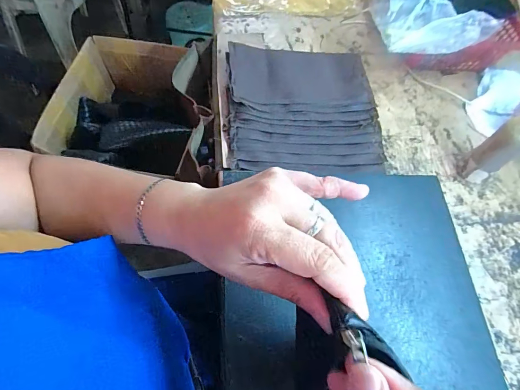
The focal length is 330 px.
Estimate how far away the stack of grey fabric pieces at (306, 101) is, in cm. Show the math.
Endpoints: (227, 109), (376, 109)
Physical size ≈ 23.0 cm
Apparent size = 376 − 227 = 149 px
Distance from the camera = focal length × physical size ÷ apparent size = 330 × 23.0 ÷ 149 = 50.9 cm
